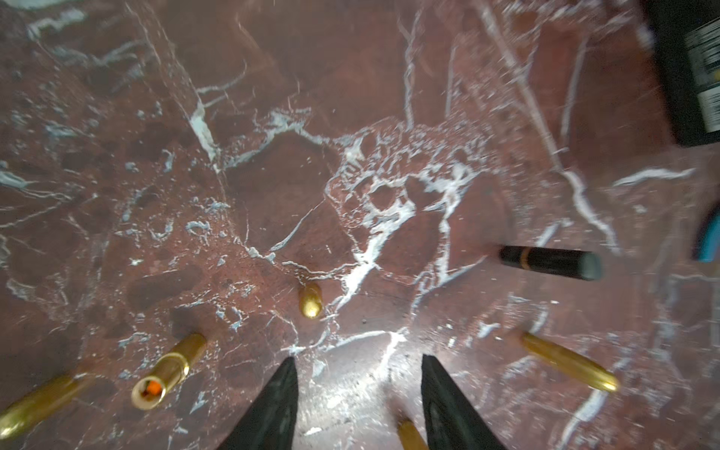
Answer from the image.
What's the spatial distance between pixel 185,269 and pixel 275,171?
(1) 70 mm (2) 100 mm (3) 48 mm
2

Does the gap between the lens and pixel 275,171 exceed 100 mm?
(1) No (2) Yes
2

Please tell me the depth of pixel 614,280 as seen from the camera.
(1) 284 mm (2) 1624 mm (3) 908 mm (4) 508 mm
1

